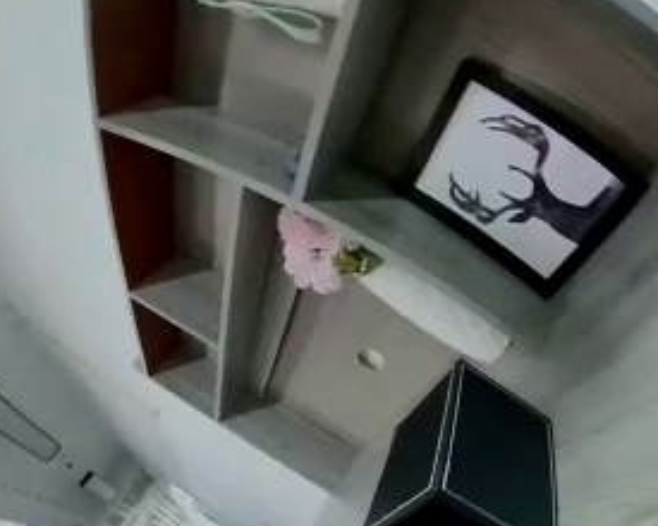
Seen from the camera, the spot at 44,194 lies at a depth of 88.6cm.
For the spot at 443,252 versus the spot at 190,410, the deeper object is the spot at 190,410.
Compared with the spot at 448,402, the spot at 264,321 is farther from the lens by 46.0cm.
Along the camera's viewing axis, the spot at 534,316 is 34.6cm out.
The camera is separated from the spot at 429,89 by 37.7cm.
